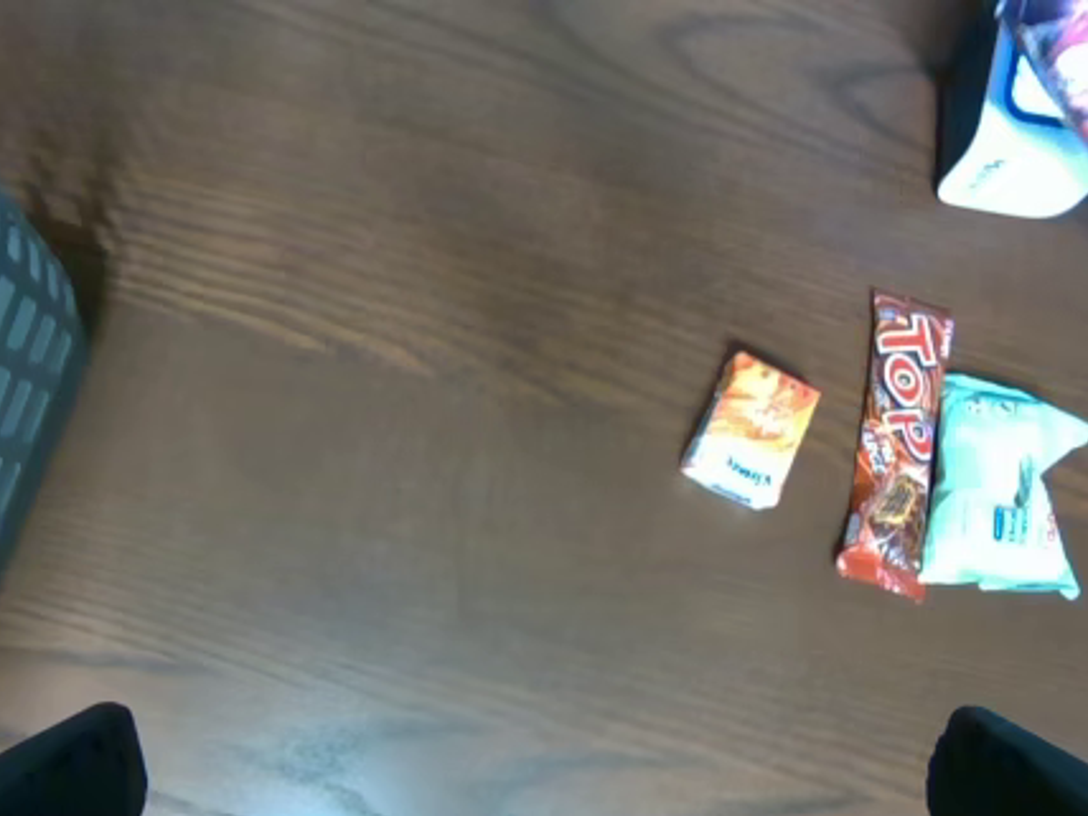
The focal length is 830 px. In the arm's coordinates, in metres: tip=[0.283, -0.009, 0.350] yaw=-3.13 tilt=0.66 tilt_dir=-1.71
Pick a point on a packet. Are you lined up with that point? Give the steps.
Packet: at (995, 547)
Where the gripper would land if lowered straight down: (450, 647)
Error right in the picture ≈ 0.294 m
Error up in the picture ≈ 0.058 m
Picture right, in the arm's axes = (cos(yaw), sin(yaw)) = (cos(-3.13), sin(-3.13)) = (-1.000, -0.012)
Picture up, in the arm's axes = (-sin(yaw), cos(yaw)) = (0.012, -1.000)
Move = error right · picture right + error up · picture up = 0.294 · (-1.000, -0.012) + 0.058 · (0.012, -1.000) = (-0.293, -0.062) m
New position = tip + move = (0.283, -0.009) + (-0.293, -0.062) = (-0.010, -0.071) m
Length of the move = √((-0.293)² + (-0.062)²) = 0.299 m
Lined up (within 0.02 m)? 0.299 ≥ 0.02, so no
